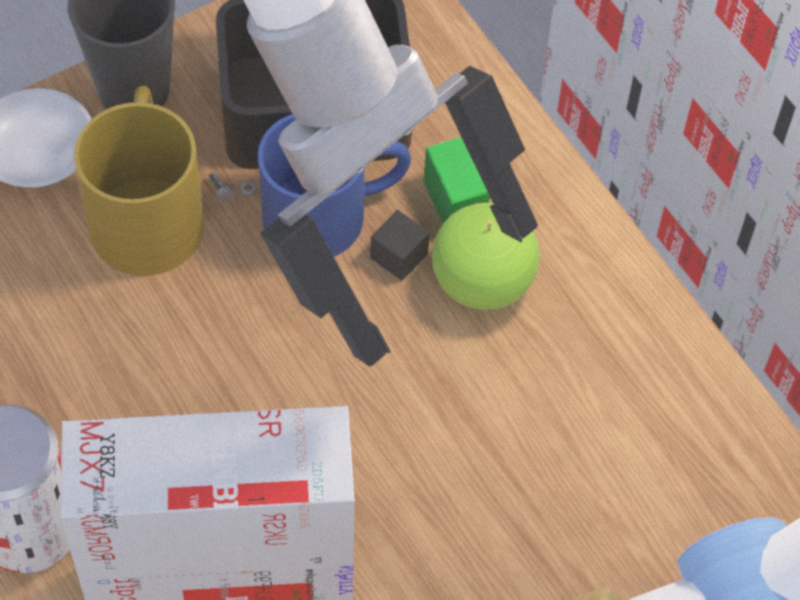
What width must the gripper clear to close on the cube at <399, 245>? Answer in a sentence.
A gripper closing on the cube at <399, 245> needs an opening of about 0.04 m.
